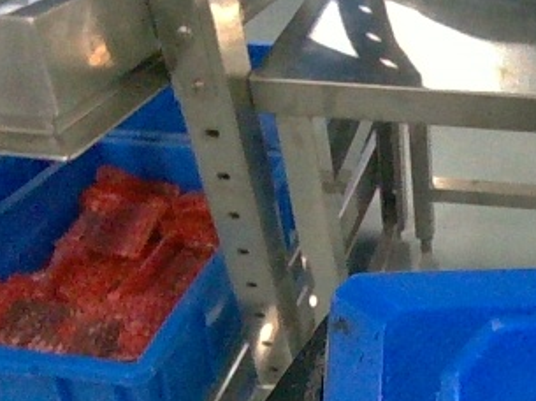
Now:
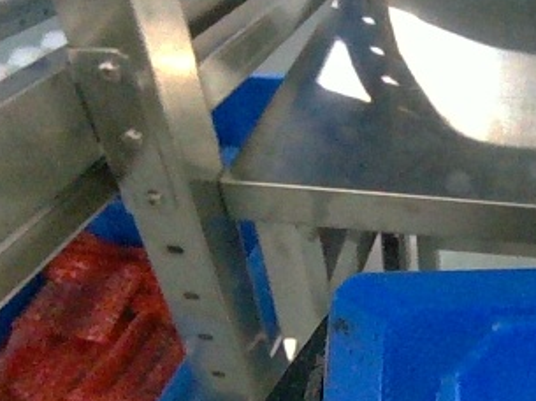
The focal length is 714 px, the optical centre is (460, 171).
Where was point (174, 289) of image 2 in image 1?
[210, 170]
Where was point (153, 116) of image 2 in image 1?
[201, 16]
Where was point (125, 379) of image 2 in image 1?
[156, 283]
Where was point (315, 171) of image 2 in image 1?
[326, 72]
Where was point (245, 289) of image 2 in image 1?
[266, 178]
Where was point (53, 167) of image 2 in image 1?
[126, 49]
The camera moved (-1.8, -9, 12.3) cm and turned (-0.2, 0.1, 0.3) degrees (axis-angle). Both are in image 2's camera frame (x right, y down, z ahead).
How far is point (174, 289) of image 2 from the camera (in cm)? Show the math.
In image 1: (210, 170)
Lens distortion: small
Corrected for the turn = (210, 170) rotated by (0.2, -0.1, -0.3) degrees = (209, 169)
Parallax in y = 169 - 289 = -120 px
Pixels from centre = 169 - 171 = -2 px
Depth = (focal length * move down - pixels from centre * move ahead) / parallax = (714 * (-9) - (-2) * 12.3) / (-120) = (-6426 - (-24.6)) / (-120) = -6401.4 / (-120) = 53.3 cm
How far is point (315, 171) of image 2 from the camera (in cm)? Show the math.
In image 1: (326, 72)
Lens distortion: small
Corrected for the turn = (326, 72) rotated by (0.2, -0.1, -0.3) degrees = (324, 70)
Parallax in y = 70 - 171 = -101 px
Pixels from centre = 70 - 171 = -101 px
Depth = (focal length * move down - pixels from centre * move ahead) / parallax = (714 * (-9) - (-101) * 12.3) / (-101) = (-6426 - (-1242.3)) / (-101) = -5183.7 / (-101) = 51.3 cm
